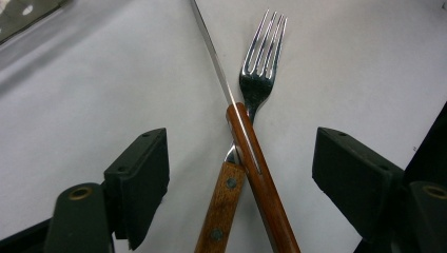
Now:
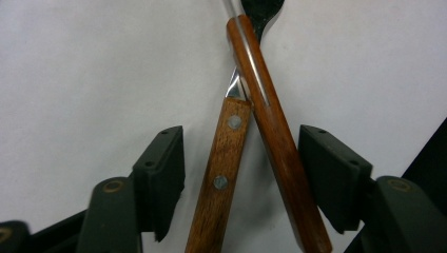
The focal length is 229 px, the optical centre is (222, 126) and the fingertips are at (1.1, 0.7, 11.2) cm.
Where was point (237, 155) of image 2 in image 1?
[232, 211]
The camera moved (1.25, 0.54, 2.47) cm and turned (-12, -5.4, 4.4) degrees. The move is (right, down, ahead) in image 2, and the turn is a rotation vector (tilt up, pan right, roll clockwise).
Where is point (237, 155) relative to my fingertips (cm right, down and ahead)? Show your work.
Same point in image 1: (232, 211)
Lens distortion: small
Without the rotation = (232, 211) rotated by (12, 5.4, -4.4) degrees = (257, 158)
Parallax in x = 257 − 237 = 20 px
Pixels from centre = 257 − 222 = 35 px
Depth = (focal length × move right − pixels from centre × move ahead) ÷ parallax = (229 × 1.25 − 35 × 2.47) ÷ 20 = (286.25 − 86.45) ÷ 20 = 199.8 ÷ 20 = 10.0 cm
Right of the camera = (x − centre x) × depth ÷ focal length = (237 − 222) × 10.0 ÷ 229 = 0.7 cm
Down from the camera = (y − centre y) × depth ÷ focal length = (155 − 126) × 10.0 ÷ 229 = 1.3 cm
Offset = (right, down, depth) − fingertips = (0.7, 1.3, 10.0) − (1.1, 0.7, 11.2) = (-0.4, 0.6, -1.2) cm
Would closing now pinch that exact spot? yes
